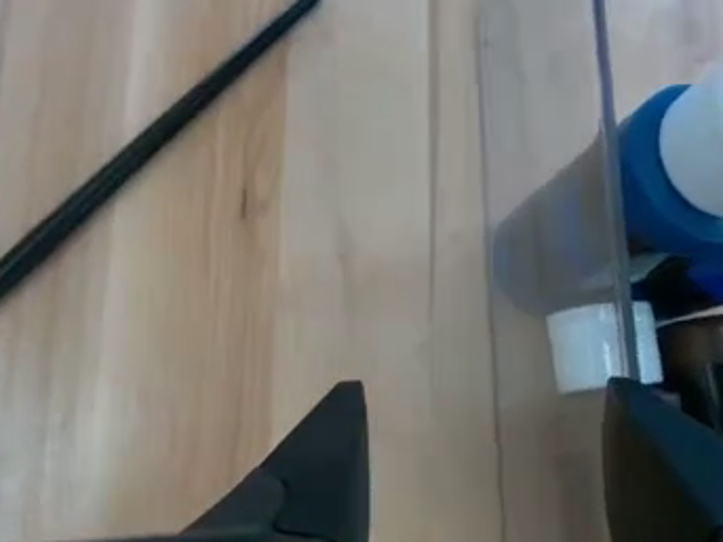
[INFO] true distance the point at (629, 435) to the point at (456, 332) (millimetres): 116
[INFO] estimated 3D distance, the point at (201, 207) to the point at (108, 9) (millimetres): 64
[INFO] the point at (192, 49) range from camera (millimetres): 205
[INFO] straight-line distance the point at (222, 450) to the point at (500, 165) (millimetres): 118
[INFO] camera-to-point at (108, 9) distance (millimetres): 203
